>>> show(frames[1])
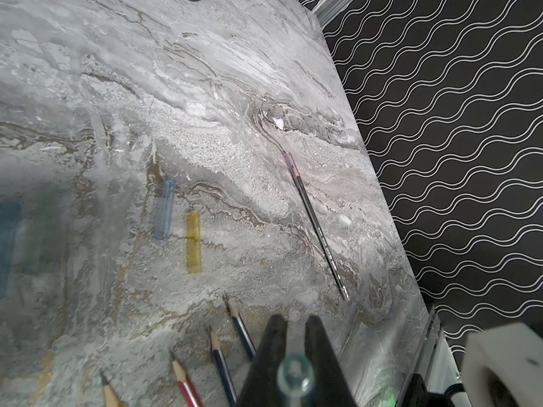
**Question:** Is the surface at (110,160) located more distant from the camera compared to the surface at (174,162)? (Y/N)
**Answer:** N

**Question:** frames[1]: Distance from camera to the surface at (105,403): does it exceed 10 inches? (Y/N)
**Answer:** N

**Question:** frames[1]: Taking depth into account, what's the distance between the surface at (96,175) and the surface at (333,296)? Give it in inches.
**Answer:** 10.7 inches

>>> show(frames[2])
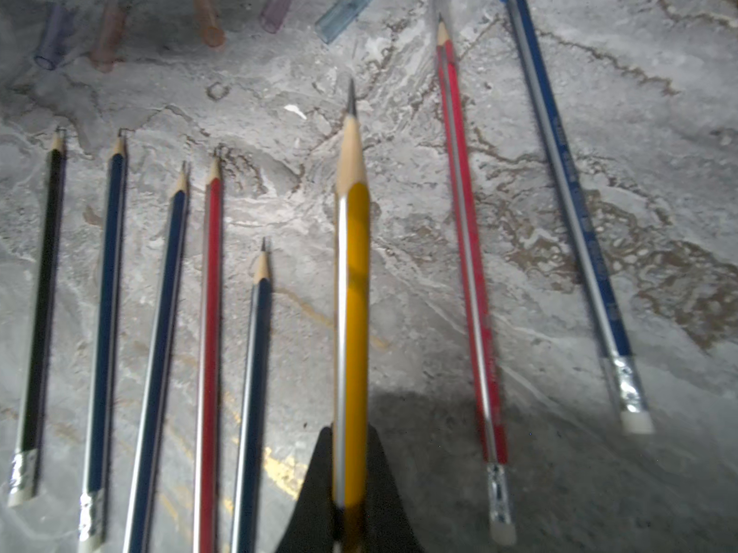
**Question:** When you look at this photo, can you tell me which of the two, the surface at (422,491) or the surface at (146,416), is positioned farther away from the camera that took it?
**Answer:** the surface at (146,416)

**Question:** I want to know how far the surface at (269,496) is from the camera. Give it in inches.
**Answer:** 4.5 inches

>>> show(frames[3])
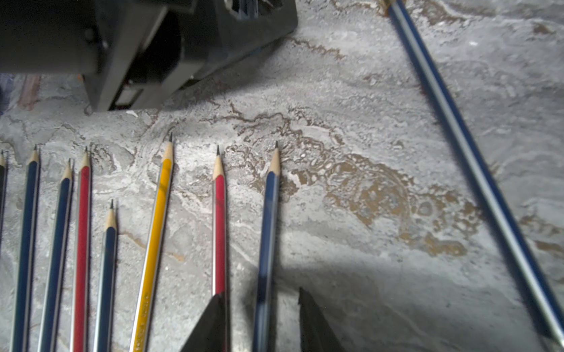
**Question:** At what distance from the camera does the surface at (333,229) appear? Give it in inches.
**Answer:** 4.2 inches

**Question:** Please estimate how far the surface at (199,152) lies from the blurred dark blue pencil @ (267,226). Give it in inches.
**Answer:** 2.5 inches

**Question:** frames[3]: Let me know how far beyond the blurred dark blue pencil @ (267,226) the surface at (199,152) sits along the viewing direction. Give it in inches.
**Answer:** 1.1 inches

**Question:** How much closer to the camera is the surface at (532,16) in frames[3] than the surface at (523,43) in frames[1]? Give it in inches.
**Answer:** 11.0 inches

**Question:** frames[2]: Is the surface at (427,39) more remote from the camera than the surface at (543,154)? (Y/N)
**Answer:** Y

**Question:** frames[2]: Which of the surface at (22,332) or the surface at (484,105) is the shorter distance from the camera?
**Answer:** the surface at (484,105)

